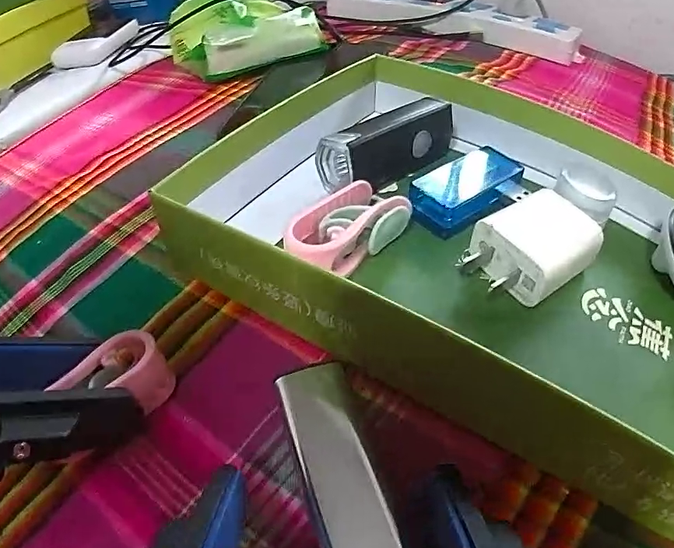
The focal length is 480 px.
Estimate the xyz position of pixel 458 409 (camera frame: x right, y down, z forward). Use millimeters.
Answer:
(33, 35, 121)

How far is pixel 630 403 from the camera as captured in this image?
129 millimetres

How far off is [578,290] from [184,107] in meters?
0.266

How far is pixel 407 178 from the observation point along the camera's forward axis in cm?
20.7

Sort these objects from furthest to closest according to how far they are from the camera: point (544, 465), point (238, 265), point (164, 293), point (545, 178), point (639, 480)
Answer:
point (545, 178) → point (164, 293) → point (238, 265) → point (544, 465) → point (639, 480)

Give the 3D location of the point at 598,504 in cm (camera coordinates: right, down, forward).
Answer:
(7.5, 6.2, 10.9)

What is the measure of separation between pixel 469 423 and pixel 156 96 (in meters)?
0.320

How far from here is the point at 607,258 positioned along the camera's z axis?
0.571ft

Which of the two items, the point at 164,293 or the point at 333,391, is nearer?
the point at 333,391

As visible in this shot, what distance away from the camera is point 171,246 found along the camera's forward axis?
161mm

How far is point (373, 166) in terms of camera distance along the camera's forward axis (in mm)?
187

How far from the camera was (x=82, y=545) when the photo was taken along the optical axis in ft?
0.349

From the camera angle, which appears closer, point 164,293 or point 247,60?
point 164,293

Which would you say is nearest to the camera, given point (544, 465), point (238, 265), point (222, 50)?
point (544, 465)

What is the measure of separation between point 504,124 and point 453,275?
0.309 ft

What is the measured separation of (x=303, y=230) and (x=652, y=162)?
15.4 centimetres

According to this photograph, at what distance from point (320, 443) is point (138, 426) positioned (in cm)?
5.8

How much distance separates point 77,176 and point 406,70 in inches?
7.60

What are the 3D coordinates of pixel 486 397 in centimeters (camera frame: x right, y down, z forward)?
(3.7, 2.9, 11.0)

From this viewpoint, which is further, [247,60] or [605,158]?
[247,60]

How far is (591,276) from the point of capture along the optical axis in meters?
0.167

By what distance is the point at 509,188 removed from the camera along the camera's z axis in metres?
0.188

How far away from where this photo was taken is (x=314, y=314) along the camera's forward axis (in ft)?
0.438
